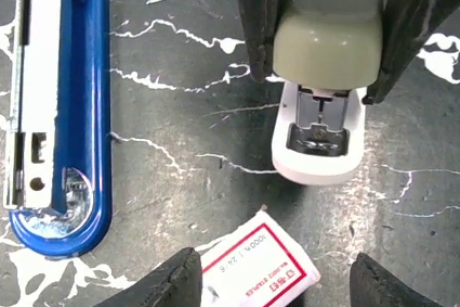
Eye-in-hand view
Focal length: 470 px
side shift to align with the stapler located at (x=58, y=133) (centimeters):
left by 7.7
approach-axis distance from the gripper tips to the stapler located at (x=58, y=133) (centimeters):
4.3
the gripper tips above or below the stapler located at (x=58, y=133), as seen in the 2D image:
below
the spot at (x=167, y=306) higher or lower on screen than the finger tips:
lower
